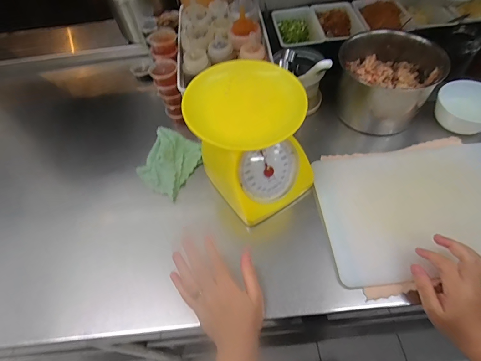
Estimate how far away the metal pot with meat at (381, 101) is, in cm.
55.6
